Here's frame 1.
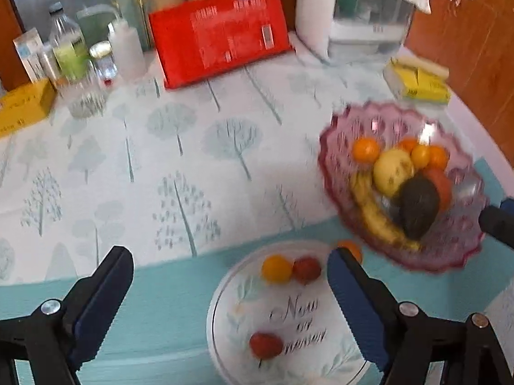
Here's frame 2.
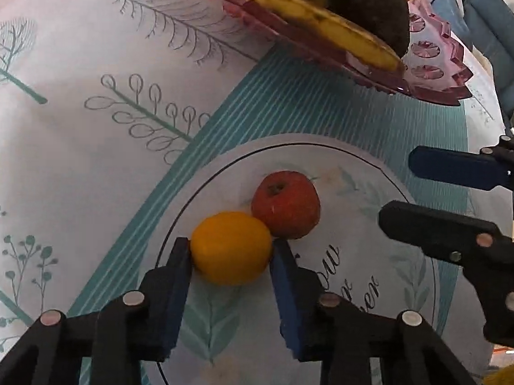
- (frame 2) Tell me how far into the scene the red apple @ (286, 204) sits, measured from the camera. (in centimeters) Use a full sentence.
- From where the picture was taken, the red apple @ (286, 204) is about 11.8 cm away.
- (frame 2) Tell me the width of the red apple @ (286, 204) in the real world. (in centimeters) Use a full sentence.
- In reality, the red apple @ (286, 204) is 3.3 cm wide.
